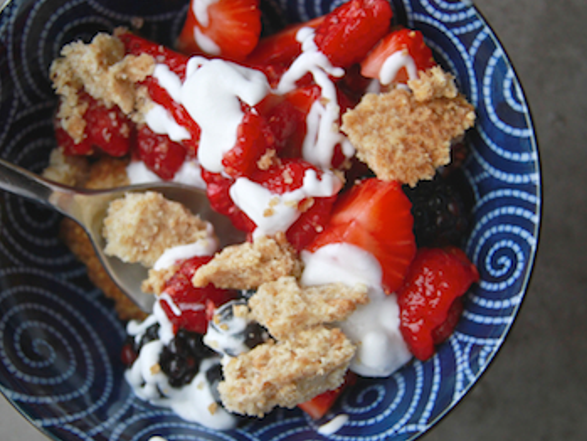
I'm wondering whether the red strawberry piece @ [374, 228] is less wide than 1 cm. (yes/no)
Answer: No.
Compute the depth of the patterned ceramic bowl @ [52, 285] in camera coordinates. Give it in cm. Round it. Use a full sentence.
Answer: The patterned ceramic bowl @ [52, 285] has a depth from the camera of 26 cm.
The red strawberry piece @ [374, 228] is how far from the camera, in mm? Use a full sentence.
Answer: In this image, the depth of the red strawberry piece @ [374, 228] is roughly 229 mm.
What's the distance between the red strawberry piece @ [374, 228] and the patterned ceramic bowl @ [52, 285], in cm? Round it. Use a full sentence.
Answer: The red strawberry piece @ [374, 228] and the patterned ceramic bowl @ [52, 285] sit about 9 cm from each other.
